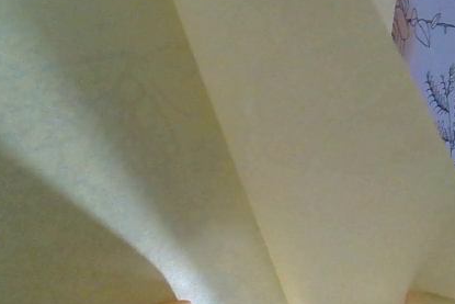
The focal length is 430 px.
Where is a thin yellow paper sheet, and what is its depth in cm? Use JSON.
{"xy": [364, 209], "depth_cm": 9.8}
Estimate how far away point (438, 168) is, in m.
0.10
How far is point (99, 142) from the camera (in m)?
0.07
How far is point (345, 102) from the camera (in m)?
0.09
